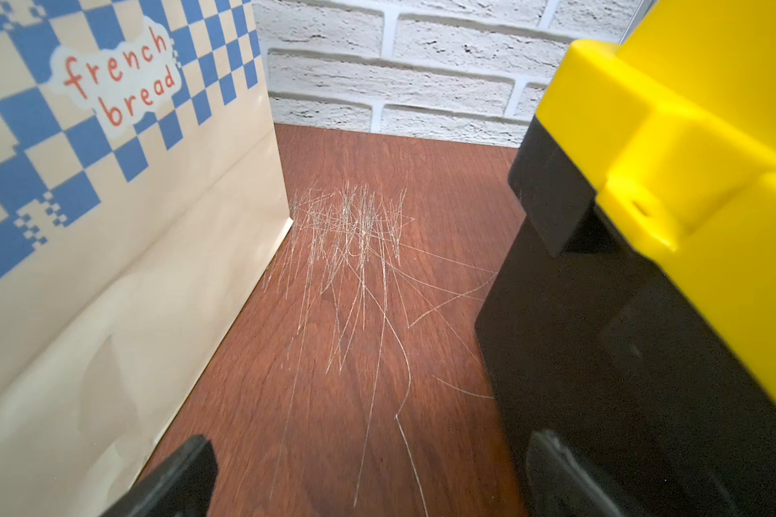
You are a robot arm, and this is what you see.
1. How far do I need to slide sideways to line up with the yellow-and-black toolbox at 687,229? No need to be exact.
Should be 7 centimeters to the right.
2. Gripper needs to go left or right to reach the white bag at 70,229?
Left, I think.
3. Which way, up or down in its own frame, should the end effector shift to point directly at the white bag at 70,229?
Move the gripper up.
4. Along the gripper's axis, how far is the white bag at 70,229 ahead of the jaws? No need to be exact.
About 4 centimeters, forward only.
